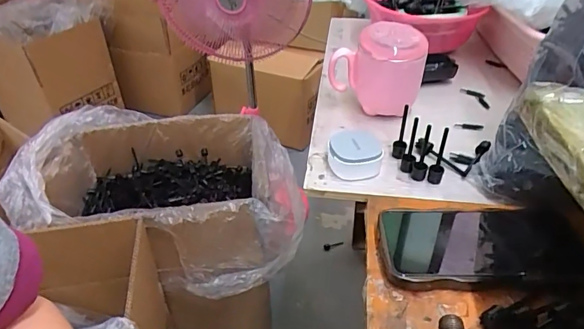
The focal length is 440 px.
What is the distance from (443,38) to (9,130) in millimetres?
983

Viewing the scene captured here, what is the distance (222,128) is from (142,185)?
0.768ft

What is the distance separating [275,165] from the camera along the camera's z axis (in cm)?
110.4

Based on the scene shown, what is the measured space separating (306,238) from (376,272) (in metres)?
0.990

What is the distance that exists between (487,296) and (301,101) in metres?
1.337

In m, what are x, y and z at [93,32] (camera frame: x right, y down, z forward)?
(-0.750, -0.499, 1.657)

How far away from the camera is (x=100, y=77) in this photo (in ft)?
5.688

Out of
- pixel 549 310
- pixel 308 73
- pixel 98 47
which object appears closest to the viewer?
pixel 549 310

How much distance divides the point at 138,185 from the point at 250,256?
35.0 cm

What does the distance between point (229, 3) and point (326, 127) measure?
0.524m

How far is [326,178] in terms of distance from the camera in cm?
45.4

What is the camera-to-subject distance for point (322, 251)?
4.265ft

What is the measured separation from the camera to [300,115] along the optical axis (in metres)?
1.681

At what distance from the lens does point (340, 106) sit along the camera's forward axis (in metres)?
0.574

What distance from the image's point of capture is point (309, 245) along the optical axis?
51.50 inches

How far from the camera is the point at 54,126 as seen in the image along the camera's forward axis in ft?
3.055

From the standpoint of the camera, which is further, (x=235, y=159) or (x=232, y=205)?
(x=235, y=159)

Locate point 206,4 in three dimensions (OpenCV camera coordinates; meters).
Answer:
(-0.192, -0.356, 0.979)

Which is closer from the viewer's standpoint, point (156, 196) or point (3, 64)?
point (156, 196)

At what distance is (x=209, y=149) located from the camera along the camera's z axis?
111.5cm

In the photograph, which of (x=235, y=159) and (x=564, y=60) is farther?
(x=235, y=159)

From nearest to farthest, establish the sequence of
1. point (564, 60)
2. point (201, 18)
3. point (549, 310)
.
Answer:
point (549, 310), point (564, 60), point (201, 18)

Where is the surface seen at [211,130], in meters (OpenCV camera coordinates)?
(-0.200, -0.083, 1.087)
